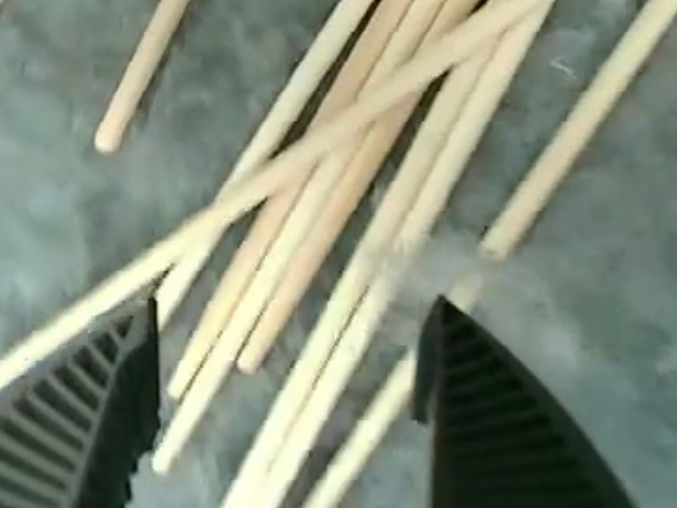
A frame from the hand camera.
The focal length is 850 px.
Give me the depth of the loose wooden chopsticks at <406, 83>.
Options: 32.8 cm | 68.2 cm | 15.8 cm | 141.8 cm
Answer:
15.8 cm
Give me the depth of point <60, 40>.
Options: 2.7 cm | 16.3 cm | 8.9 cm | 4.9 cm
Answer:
16.3 cm
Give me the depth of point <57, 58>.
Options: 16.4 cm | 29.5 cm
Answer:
16.4 cm
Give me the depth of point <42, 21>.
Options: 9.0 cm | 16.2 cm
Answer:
16.2 cm
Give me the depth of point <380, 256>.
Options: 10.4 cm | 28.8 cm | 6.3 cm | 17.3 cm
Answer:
17.3 cm
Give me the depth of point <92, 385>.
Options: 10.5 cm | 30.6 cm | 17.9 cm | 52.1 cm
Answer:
10.5 cm
